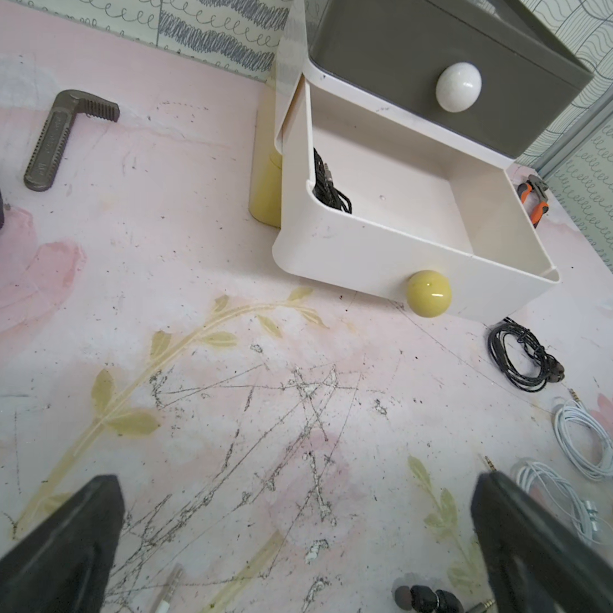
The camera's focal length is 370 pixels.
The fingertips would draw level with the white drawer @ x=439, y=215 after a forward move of 28 cm.
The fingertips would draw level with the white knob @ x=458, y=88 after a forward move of 21 cm.
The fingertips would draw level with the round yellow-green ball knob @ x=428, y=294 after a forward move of 14 cm.
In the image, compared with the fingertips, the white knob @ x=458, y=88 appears higher.
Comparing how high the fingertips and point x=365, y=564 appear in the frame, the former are higher.
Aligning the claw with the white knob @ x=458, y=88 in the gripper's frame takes 11 cm right and 8 cm up.
